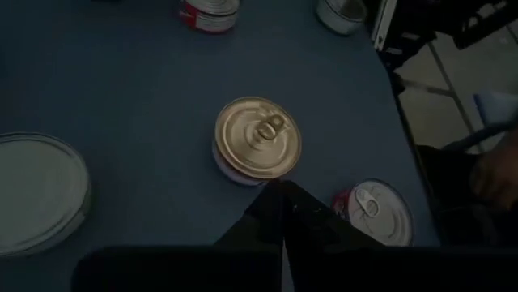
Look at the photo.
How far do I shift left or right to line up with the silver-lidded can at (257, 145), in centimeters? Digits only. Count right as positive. -1.3
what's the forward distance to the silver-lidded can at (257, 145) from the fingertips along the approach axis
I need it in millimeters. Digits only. 133
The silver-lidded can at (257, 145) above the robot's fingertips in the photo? yes
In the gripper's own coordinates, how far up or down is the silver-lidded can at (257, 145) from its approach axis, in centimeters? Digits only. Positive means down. 2.5
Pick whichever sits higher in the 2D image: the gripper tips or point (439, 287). the gripper tips
